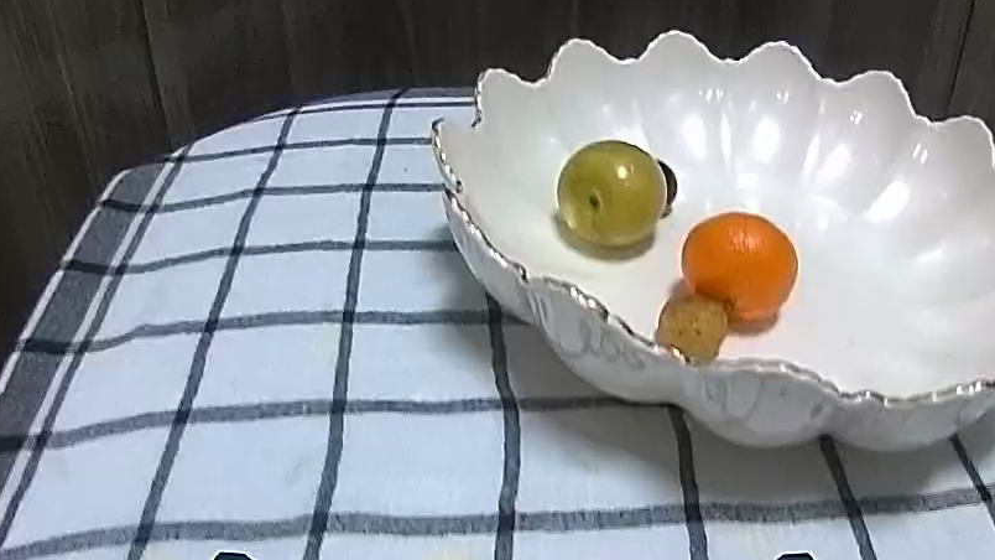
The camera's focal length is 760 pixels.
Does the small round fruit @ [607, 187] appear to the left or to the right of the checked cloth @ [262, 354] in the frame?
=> right
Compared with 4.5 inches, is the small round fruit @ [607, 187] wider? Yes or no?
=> no
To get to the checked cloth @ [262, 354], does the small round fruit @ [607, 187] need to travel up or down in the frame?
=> down
